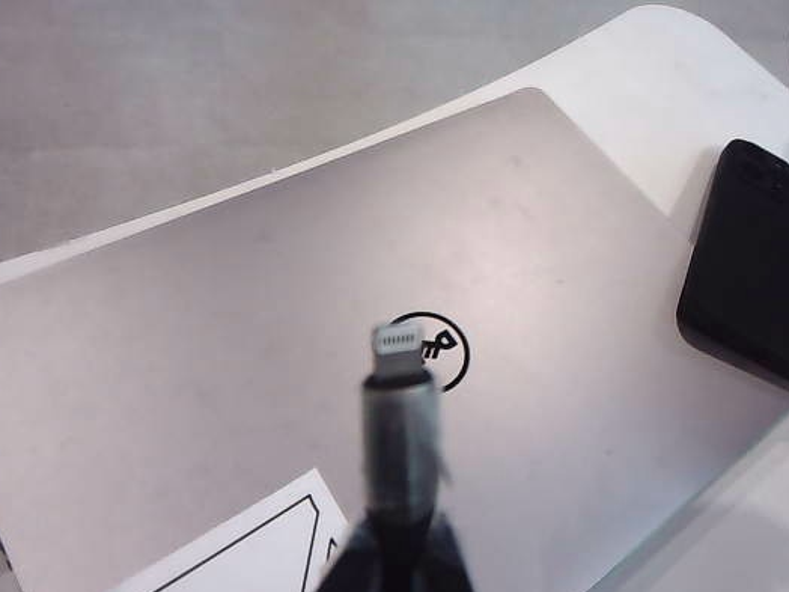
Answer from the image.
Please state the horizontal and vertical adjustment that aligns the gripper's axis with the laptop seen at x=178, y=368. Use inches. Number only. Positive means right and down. (-4.2, 3.5)
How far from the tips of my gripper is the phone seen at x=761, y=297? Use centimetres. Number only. 29.5
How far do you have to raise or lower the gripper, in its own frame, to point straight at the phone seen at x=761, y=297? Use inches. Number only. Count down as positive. 4.0
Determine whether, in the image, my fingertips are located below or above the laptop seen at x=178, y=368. below
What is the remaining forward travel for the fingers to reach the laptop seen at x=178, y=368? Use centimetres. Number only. 15.2
